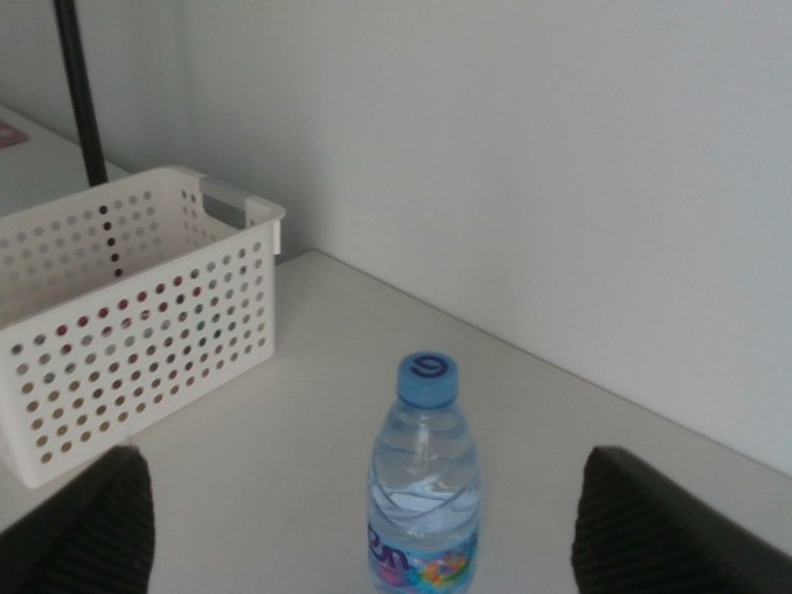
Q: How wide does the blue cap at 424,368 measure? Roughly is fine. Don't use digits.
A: twenty-nine millimetres
